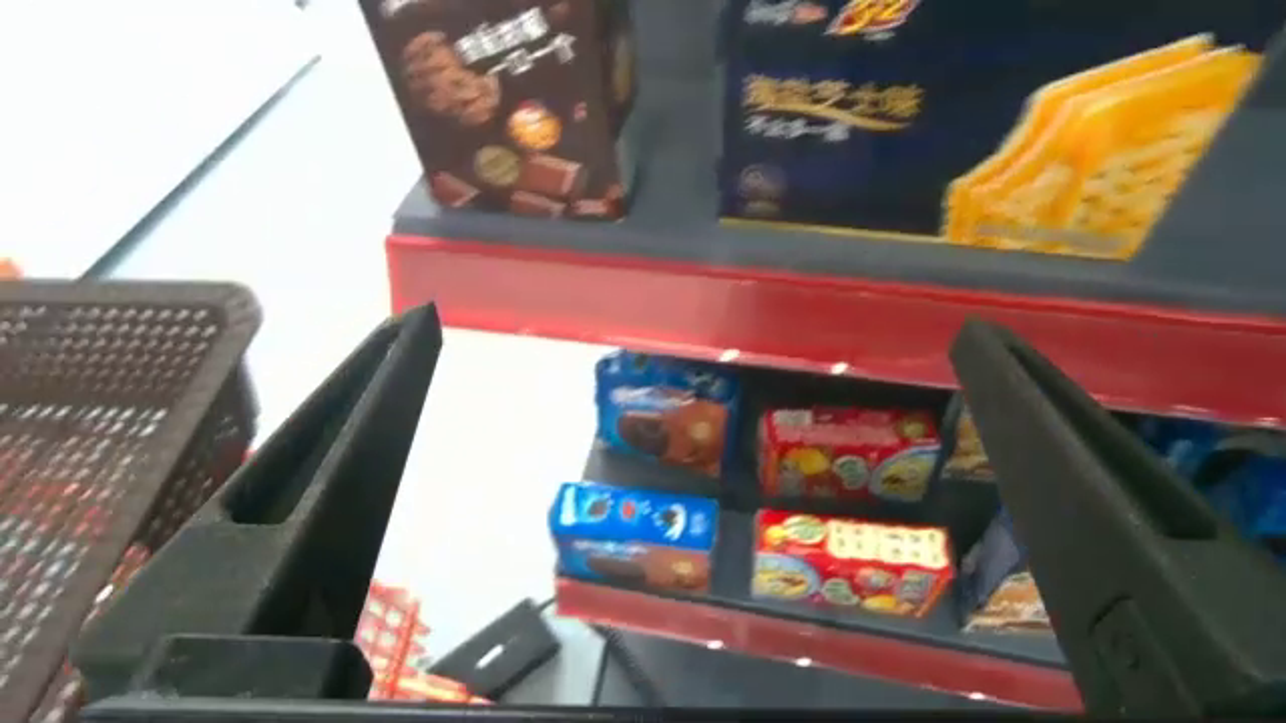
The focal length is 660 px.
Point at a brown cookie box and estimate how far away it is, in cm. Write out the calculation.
Pixel: (511, 101)
Edges: (400, 110), (623, 110)
Apparent size = 623 - 400 = 223 px
Actual size: about 8.8 cm
Distance = focal length * actual size / apparent size = 660 * 8.8 / 223 = 26.0 cm
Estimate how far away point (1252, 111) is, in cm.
31.0
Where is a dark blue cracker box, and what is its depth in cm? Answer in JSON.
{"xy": [983, 121], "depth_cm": 22.0}
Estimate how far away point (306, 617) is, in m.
0.077
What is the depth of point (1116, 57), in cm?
19.6
